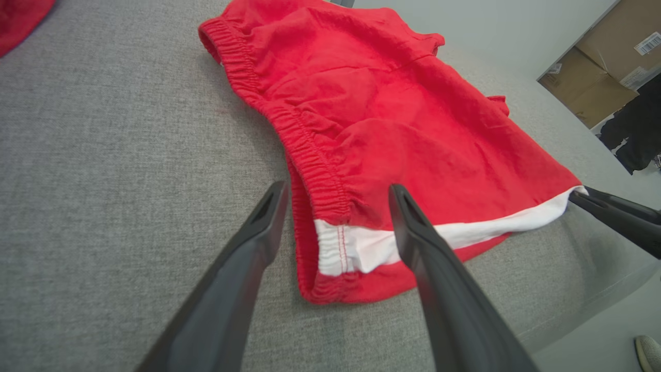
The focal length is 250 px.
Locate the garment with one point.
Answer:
(392, 119)

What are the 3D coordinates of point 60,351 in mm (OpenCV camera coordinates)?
(-91, 58, 78)

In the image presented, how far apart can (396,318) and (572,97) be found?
1299 millimetres

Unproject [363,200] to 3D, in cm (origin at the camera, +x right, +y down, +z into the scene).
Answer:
(1.8, 1.2, 13.5)

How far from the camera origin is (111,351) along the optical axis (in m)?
0.083

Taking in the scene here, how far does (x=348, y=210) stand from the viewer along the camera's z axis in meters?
0.129

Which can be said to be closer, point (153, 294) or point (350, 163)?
point (153, 294)

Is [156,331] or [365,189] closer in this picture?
[156,331]

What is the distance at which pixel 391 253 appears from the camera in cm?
13.7

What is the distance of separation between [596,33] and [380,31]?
46.55 inches

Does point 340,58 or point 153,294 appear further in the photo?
point 340,58

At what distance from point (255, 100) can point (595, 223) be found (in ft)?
1.153

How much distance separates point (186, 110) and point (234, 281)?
0.118 m

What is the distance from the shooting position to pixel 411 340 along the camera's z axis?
13.1 cm

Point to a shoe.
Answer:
[648,351]

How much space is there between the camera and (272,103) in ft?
0.501

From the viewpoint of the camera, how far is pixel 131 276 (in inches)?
3.82

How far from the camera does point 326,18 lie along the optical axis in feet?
0.715

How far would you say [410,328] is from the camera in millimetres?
133
